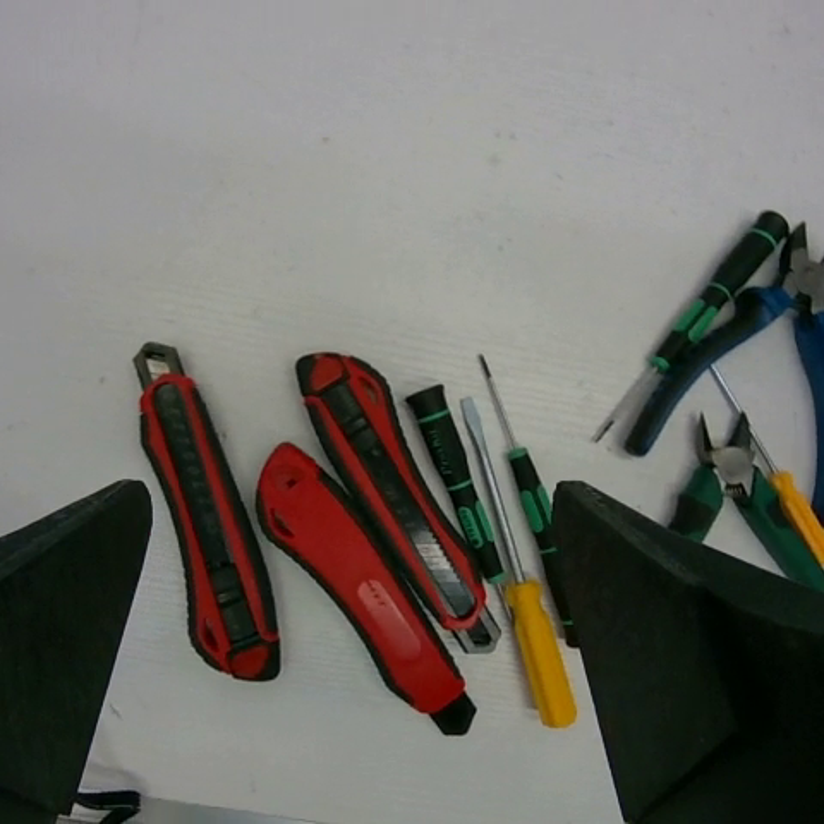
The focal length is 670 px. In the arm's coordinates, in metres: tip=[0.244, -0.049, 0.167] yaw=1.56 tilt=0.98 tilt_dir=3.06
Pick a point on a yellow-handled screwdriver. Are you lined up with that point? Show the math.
Yellow-handled screwdriver: pixel (536, 639)
Where the gripper would land if lowered vertically: (328, 490)
Gap right in the image ≈ 0.097 m
Gap up in the image ≈ -0.069 m
Image right, in the arm's axes = (cos(yaw), sin(yaw)) = (cos(1.56), sin(1.56)) = (0.011, 1.000)
Image up, in the arm's axes = (-sin(yaw), cos(yaw)) = (-1.000, 0.011)
Move = gap right × image right + gap up × image up = 0.097 × (0.011, 1.000) + (-0.069) × (-1.000, 0.011) = (0.070, 0.096) m
New position = tip + move = (0.244, -0.049) + (0.070, 0.096) = (0.314, 0.047) m
Length of the move = √(0.070² + 0.096²) = 0.119 m
Lined up (within 0.02 m)? 0.119 ≥ 0.02, so no
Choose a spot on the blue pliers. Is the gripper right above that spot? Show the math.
Blue pliers: pixel (800, 290)
Where the gripper would land if lowered vertically: (328, 490)
Gap right in the image ≈ 0.234 m
Gap up in the image ≈ 0.098 m
Image right, in the arm's axes = (cos(yaw), sin(yaw)) = (cos(1.56), sin(1.56)) = (0.011, 1.000)
Image up, in the arm's axes = (-sin(yaw), cos(yaw)) = (-1.000, 0.011)
Move = gap right × image right + gap up × image up = 0.234 × (0.011, 1.000) + 0.098 × (-1.000, 0.011) = (-0.095, 0.235) m
New position = tip + move = (0.244, -0.049) + (-0.095, 0.235) = (0.149, 0.186) m
Length of the move = √((-0.095)² + 0.235²) = 0.253 m
Lined up (within 0.02 m)? 0.253 ≥ 0.02, so no
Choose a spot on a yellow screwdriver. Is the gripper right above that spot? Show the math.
Yellow screwdriver: pixel (795, 507)
Where the gripper would land if lowered vertically: (328, 490)
Gap right in the image ≈ 0.231 m
Gap up in the image ≈ -0.010 m
Image right, in the arm's axes = (cos(yaw), sin(yaw)) = (cos(1.56), sin(1.56)) = (0.011, 1.000)
Image up, in the arm's axes = (-sin(yaw), cos(yaw)) = (-1.000, 0.011)
Move = gap right × image right + gap up × image up = 0.231 × (0.011, 1.000) + (-0.010) × (-1.000, 0.011) = (0.013, 0.231) m
New position = tip + move = (0.244, -0.049) + (0.013, 0.231) = (0.257, 0.182) m
Length of the move = √(0.013² + 0.231²) = 0.231 m
Lined up (within 0.02 m)? 0.231 ≥ 0.02, so no
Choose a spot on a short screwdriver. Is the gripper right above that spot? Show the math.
Short screwdriver: pixel (769, 230)
Where the gripper would land if lowered vertically: (328, 490)
Gap right in the image ≈ 0.219 m
Gap up in the image ≈ 0.127 m
Image right, in the arm's axes = (cos(yaw), sin(yaw)) = (cos(1.56), sin(1.56)) = (0.011, 1.000)
Image up, in the arm's axes = (-sin(yaw), cos(yaw)) = (-1.000, 0.011)
Move = gap right × image right + gap up × image up = 0.219 × (0.011, 1.000) + 0.127 × (-1.000, 0.011) = (-0.125, 0.220) m
New position = tip + move = (0.244, -0.049) + (-0.125, 0.220) = (0.119, 0.171) m
Length of the move = √((-0.125)² + 0.220²) = 0.253 m
Lined up (within 0.02 m)? 0.253 ≥ 0.02, so no
